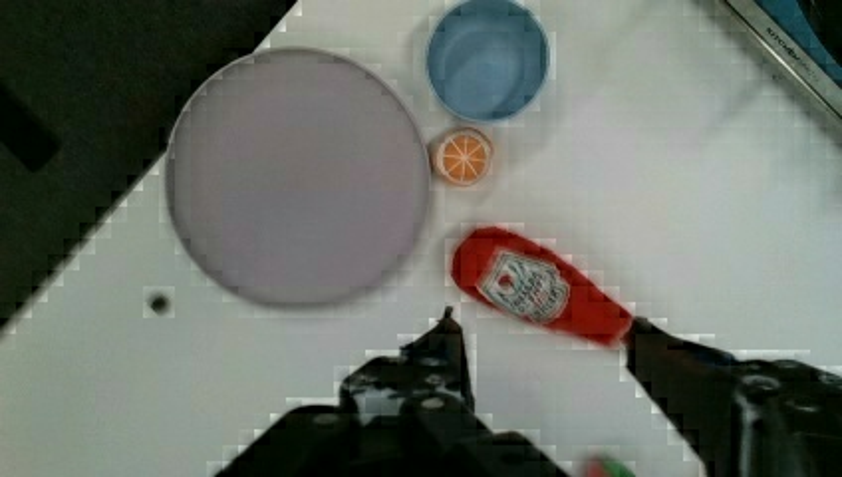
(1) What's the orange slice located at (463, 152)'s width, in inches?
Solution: about 1.9 in
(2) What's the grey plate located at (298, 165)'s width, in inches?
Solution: about 9.0 in
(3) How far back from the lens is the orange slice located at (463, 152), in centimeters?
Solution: about 56.5 cm
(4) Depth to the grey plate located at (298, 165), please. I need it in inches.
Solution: about 21.7 in
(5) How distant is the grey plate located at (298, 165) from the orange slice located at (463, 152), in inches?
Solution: about 5.9 in
